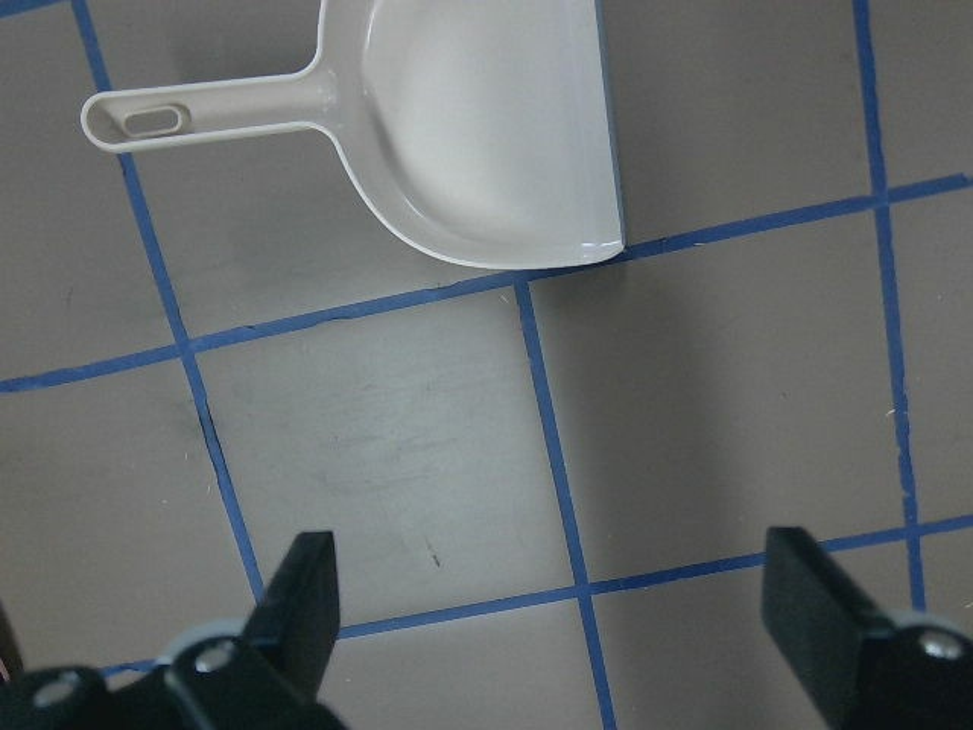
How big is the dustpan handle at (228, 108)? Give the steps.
Real size ~ 13.0 cm
Endpoints: (83, 126), (333, 96)
Apparent size = sqrt((333 - 83)**2 + (126 - 96)**2) = 252 px
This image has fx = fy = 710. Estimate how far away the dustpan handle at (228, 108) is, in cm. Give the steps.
Distance = focal length * real size / apparent size = 710 * 13.0 / 252 = 36.6 cm
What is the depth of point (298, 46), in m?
0.452
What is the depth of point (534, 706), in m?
0.542
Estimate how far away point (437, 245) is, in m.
0.439
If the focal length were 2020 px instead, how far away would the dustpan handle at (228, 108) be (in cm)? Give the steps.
Distance = focal length * real size / apparent size = 2020 * 13.0 / 252 = 104.2 cm
